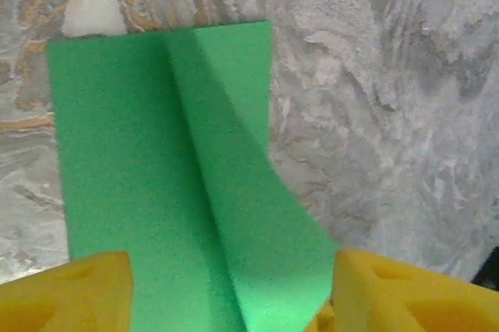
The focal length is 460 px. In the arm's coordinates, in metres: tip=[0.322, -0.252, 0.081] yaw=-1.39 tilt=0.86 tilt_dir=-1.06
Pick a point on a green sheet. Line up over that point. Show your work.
Green sheet: at (170, 183)
Where the gripper would land: (70, 194)
Error right in the image ≈ 0.037 m
Error up in the image ≈ -0.007 m (measured parallel to the ground, though from here the point appears above the landing spot)
Image right, in the arm's axes = (cos(yaw), sin(yaw)) = (cos(-1.39), sin(-1.39)) = (0.180, -0.984)
Image up, in the arm's axes = (-sin(yaw), cos(yaw)) = (0.984, 0.180)
Move = error right × image right + error up × image up = 0.037 × (0.180, -0.984) + (-0.007) × (0.984, 0.180) = (0.000, -0.038) m
Goal = tip + move = (0.322, -0.252) + (0.000, -0.038) = (0.322, -0.290) m
Length of the move = √(0.000² + (-0.038)²) = 0.038 m
Lined up already (within 0.02 m)? 0.038 ≥ 0.02, so no
